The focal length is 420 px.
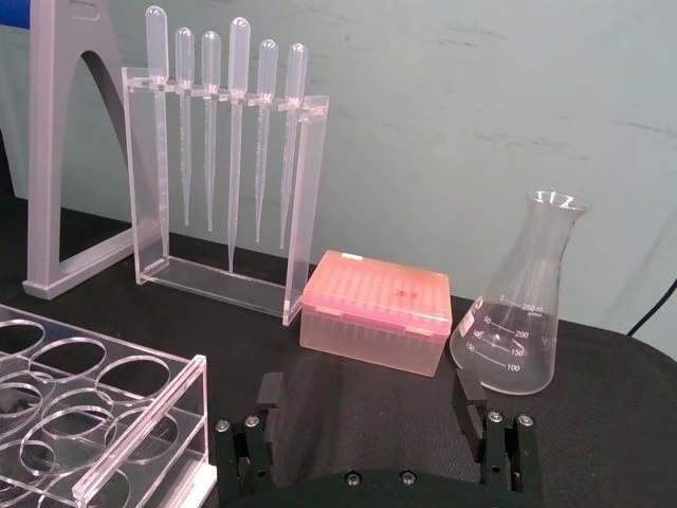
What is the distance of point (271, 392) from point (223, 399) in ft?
0.48

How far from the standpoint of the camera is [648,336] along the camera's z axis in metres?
0.77

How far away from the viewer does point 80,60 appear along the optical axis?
75.7 centimetres

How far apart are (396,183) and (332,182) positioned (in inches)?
4.51

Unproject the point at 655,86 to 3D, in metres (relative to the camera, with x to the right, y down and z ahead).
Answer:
(0.463, -0.246, 0.603)

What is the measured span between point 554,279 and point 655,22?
0.52 m

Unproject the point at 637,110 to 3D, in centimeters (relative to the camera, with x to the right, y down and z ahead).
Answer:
(45.0, -21.7, 62.0)

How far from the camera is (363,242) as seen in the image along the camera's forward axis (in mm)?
794

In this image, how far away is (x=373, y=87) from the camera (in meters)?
0.67

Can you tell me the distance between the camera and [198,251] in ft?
1.53

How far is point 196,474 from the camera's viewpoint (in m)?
0.22

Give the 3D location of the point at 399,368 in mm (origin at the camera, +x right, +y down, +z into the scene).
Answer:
(49, 91, 332)

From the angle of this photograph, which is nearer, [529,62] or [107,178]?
[529,62]

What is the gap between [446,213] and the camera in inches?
29.16

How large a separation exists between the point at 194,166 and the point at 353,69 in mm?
352

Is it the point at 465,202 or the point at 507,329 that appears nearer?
the point at 507,329

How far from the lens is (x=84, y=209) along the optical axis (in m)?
0.88

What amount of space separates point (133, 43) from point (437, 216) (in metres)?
0.62

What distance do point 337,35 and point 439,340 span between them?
0.54 m

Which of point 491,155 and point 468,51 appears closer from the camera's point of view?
point 468,51

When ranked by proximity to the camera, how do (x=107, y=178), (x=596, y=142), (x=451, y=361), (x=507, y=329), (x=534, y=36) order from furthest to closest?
(x=107, y=178), (x=596, y=142), (x=534, y=36), (x=451, y=361), (x=507, y=329)

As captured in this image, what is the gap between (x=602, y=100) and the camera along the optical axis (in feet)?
2.04

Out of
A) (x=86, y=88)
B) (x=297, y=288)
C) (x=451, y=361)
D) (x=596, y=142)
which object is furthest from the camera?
(x=86, y=88)
